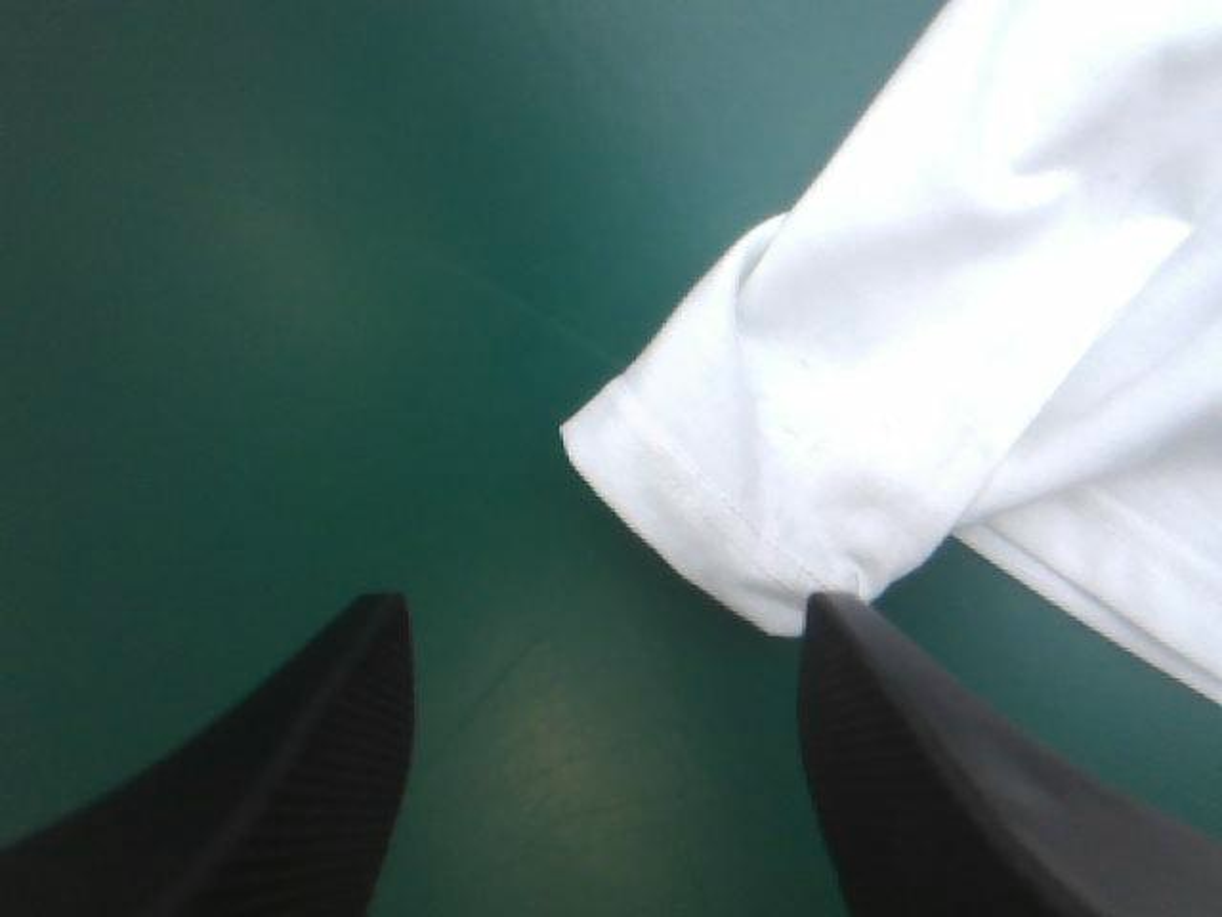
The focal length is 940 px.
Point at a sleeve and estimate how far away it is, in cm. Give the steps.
Position in the image: (825, 405)
Edge pixels: (822, 174), (1057, 388)
Size in the image = sqrt((1057 - 822)**2 + (388 - 174)**2) = 318 px
Physical size ~ 7.5 cm
Depth = focal length * physical size / size in the image = 940 * 7.5 / 318 = 22.2 cm
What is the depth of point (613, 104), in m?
0.255
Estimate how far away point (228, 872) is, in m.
0.065
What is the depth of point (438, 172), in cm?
26.9
